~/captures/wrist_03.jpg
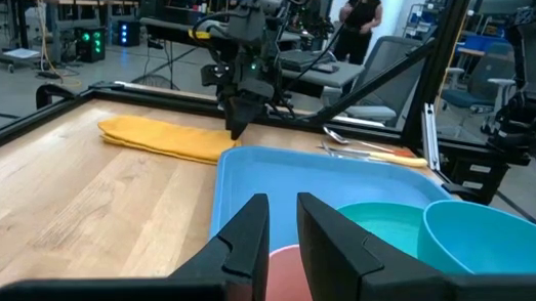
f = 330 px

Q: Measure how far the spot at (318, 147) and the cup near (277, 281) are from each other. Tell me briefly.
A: It's about 503 mm.
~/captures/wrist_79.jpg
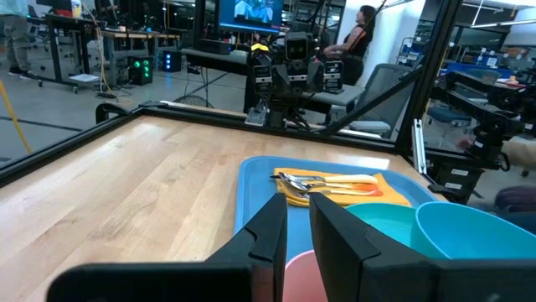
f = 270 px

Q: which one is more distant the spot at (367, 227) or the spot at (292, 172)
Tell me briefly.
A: The farther one is the spot at (292, 172).
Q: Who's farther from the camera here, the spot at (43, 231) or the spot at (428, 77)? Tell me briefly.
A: The spot at (428, 77) is deeper.
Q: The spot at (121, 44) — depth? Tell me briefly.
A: It's about 4098 mm away.
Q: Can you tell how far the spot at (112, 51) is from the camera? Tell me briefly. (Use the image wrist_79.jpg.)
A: Depth: 3696 mm.
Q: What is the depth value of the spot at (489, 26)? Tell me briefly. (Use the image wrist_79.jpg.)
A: 3712 mm.
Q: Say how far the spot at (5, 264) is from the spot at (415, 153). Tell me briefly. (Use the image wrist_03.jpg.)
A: The distance is about 750 mm.
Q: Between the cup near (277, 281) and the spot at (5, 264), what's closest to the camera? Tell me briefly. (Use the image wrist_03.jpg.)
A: Looks like the cup near (277, 281).
